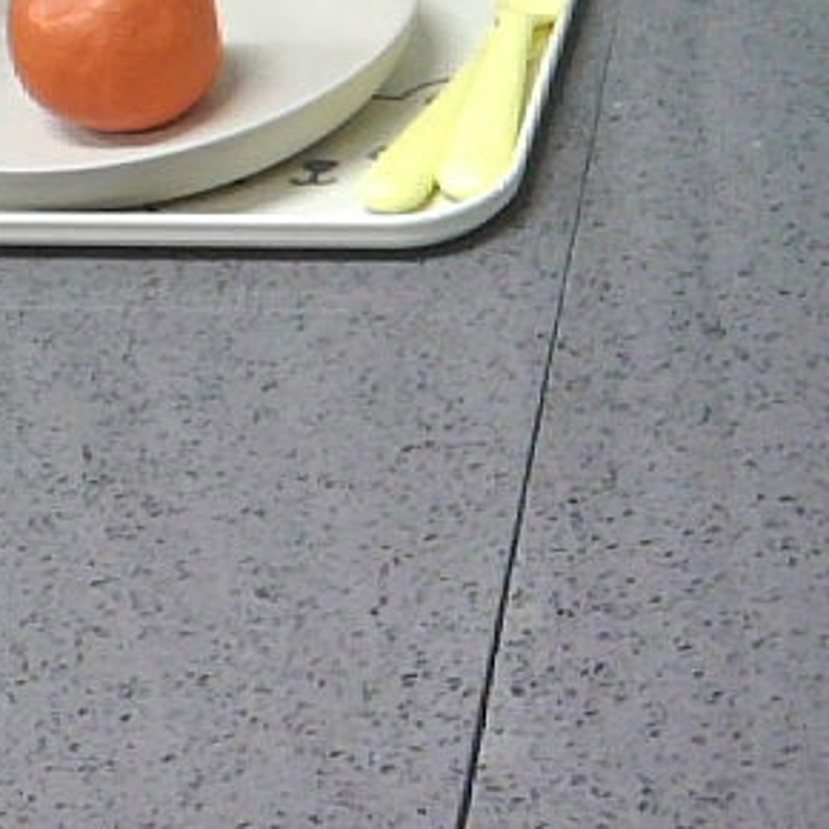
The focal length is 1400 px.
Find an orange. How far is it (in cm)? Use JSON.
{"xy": [115, 24], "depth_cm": 46.2}
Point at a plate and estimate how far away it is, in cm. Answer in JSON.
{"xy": [318, 18], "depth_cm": 55.5}
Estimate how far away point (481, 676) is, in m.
0.307
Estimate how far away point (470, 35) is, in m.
0.524
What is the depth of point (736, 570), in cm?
31.8
